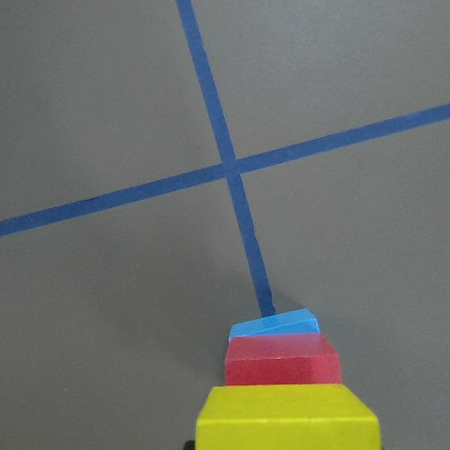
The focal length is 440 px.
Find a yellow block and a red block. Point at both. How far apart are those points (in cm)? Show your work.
Yellow block: at (271, 416), depth ≈ 13.5 cm
Red block: at (273, 358), depth ≈ 19.2 cm
Offset across the image ≈ 0.4 cm
Depth offset = 19.2 - 13.5 = 5.7 cm
Straight-line distance = √(offset across the image² + depth offset²) = √(0.4² + 5.7²) = 5.7 cm
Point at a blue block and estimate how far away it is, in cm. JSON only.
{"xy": [293, 322], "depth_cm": 24.0}
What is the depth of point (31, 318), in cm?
28.5
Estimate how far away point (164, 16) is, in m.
0.294
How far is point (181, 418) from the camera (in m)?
0.281
